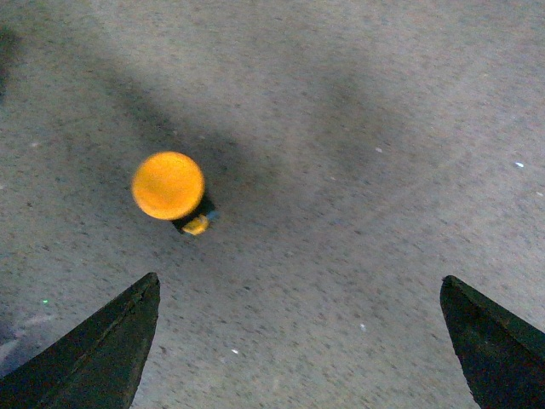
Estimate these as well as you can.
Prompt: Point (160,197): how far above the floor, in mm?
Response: around 77 mm

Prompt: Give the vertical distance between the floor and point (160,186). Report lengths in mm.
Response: around 77 mm

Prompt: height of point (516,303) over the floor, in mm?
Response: around 0 mm

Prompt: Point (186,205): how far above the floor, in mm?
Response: around 75 mm

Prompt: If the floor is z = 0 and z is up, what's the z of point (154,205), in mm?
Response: around 77 mm

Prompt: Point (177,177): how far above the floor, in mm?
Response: around 76 mm

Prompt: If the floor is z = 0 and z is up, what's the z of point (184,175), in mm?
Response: around 76 mm

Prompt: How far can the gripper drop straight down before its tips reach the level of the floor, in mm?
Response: around 144 mm

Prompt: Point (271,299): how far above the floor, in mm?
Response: around 0 mm

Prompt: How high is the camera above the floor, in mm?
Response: around 246 mm

